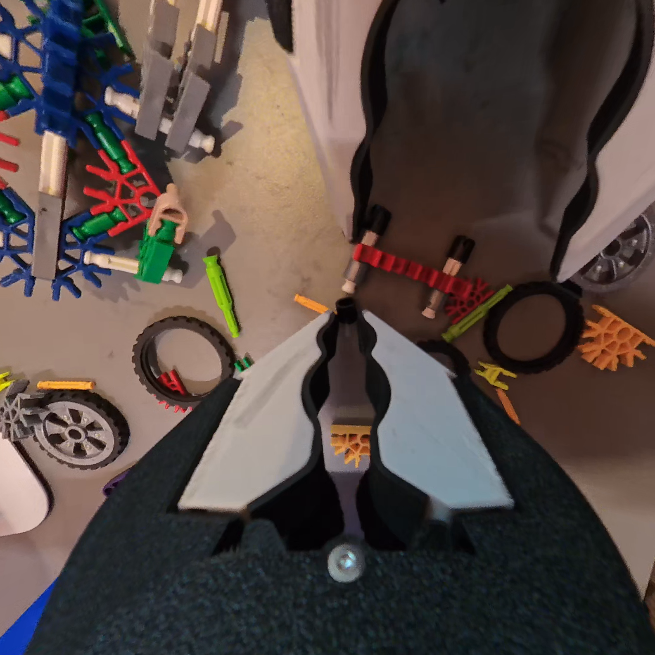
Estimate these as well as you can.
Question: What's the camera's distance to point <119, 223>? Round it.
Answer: Depth: 13 centimetres.

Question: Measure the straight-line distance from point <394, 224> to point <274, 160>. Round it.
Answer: Estimated: 5 centimetres.

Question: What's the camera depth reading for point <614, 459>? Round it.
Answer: 17 centimetres, roughly.

